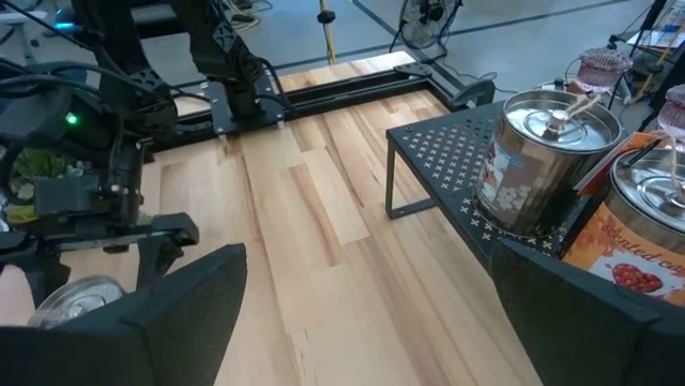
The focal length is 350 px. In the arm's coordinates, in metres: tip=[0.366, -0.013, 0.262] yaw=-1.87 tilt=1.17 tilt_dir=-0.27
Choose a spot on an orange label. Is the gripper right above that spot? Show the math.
Orange label: at (610, 251)
Going straight down, the gripper lands: below the image
Offset right in the image ≈ 0.143 m
Offset up in the image ≈ 0.058 m
Image right, in the arm's axes = (cos(yaw), sin(yaw)) = (cos(-1.87), sin(-1.87)) = (-0.295, -0.956)
Image up, in the arm's axes = (-sin(yaw), cos(yaw)) = (0.956, -0.295)
Move = offset right × image right + offset up × image up = 0.143 × (-0.295, -0.956) + 0.058 × (0.956, -0.295) = (0.013, -0.154) m
Goal = tip + move = (0.366, -0.013) + (0.013, -0.154) = (0.379, -0.167) m
Distance to move = √(0.013² + (-0.154)²) = 0.155 m
Lined up (within 0.02 m)? 0.155 ≥ 0.02, so no
